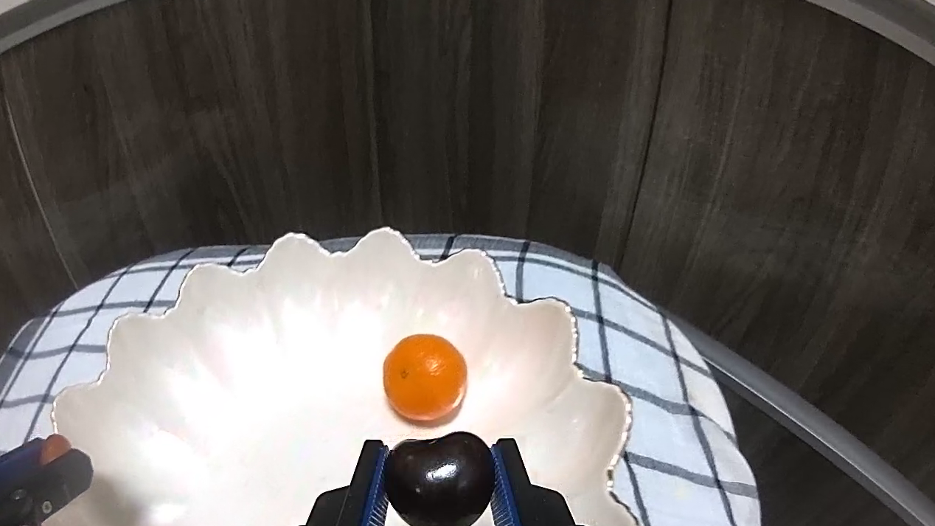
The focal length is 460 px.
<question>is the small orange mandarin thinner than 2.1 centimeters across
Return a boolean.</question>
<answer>False</answer>
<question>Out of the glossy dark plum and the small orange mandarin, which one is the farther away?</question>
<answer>small orange mandarin</answer>
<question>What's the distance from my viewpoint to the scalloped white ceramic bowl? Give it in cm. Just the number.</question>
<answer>23.7</answer>
